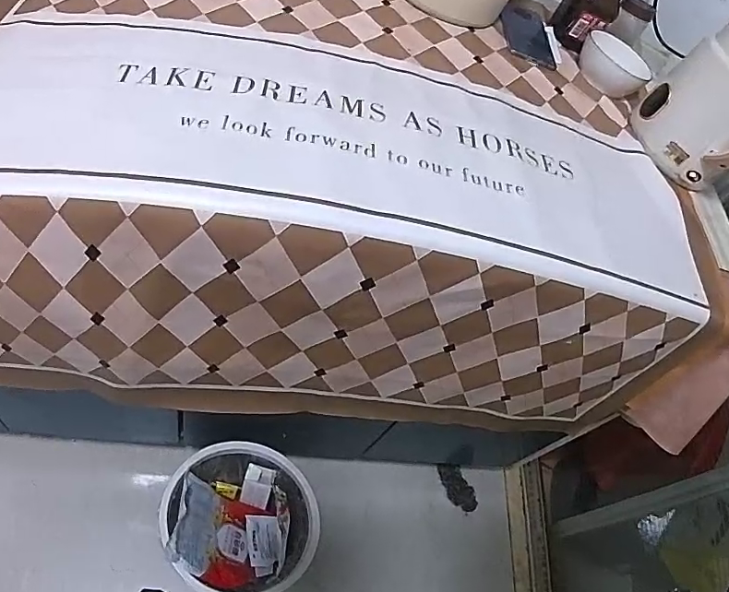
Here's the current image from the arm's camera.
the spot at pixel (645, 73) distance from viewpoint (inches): 29
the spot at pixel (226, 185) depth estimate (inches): 17
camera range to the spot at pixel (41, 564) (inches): 34
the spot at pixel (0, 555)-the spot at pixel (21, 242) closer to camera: spot at pixel (21, 242)
